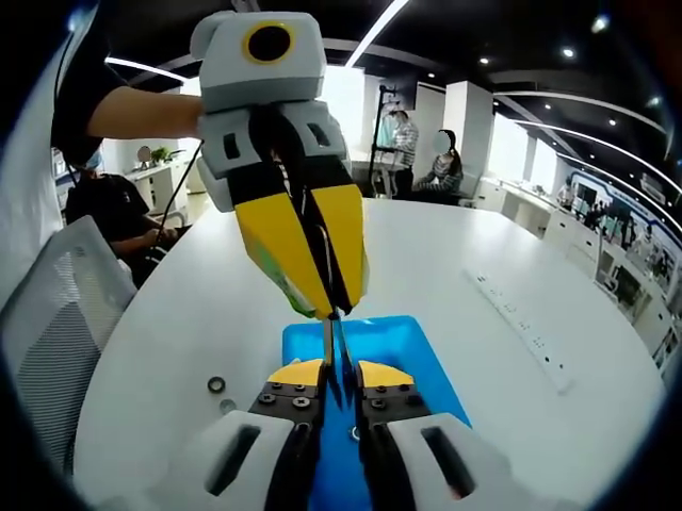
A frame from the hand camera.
**Between point (474, 421) and point (196, 205), what's closest to the camera?
1. point (196, 205)
2. point (474, 421)**
2.

**Assess if point (383, 191) is at a larger distance from the camera than point (505, 348).
1. No
2. Yes**
2.

**is point (475, 169) further away than 60 inches from cam
1. No
2. Yes**
2.

**Tell me how far into the scene point (465, 328) sits, measured from the camera.
1. 10 inches
2. 15 inches**
1.

**Checking: how far is point (197, 231) from my camera right now?
1. 17 inches
2. 28 inches**
1.

